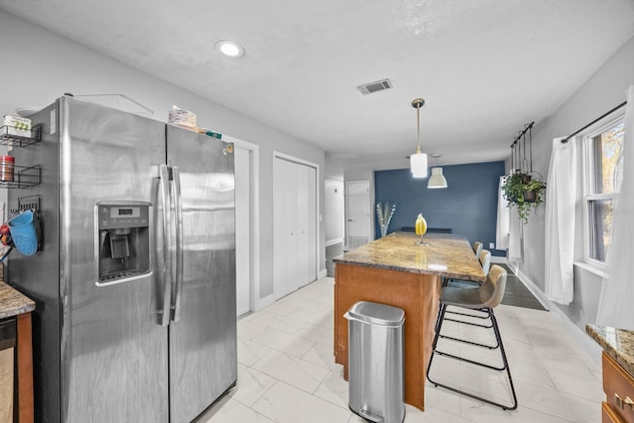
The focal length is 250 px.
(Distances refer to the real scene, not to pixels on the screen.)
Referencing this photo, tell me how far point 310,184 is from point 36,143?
350 cm

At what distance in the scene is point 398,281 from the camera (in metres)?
1.75

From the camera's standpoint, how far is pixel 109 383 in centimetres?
115

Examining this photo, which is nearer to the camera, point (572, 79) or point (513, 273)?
point (572, 79)

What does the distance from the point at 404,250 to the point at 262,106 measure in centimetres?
211

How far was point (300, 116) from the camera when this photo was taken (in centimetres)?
310

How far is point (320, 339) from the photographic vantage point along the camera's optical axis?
2.53m

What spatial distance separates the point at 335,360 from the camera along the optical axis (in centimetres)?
214

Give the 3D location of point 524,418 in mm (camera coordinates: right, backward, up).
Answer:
(1299, -1579, -1296)

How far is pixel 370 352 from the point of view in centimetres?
153

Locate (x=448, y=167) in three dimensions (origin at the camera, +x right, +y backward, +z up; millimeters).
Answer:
(3484, -6701, 1154)

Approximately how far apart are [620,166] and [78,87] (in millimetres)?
3707

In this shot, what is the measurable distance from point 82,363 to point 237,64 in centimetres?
205

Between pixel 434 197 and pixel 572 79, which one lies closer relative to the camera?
pixel 572 79

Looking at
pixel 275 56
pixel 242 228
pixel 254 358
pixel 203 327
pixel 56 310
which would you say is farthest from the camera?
pixel 242 228

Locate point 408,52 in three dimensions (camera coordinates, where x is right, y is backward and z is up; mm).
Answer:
(667, -1848, 1161)

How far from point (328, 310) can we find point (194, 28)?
10.1ft

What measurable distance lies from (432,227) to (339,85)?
18.3ft

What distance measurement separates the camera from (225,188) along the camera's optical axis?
1.71 m

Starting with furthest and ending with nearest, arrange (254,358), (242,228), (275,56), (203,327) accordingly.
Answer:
(242,228)
(254,358)
(275,56)
(203,327)

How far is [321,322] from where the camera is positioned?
292 cm

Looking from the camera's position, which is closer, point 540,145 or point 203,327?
point 203,327

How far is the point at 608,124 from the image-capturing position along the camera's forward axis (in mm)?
2134
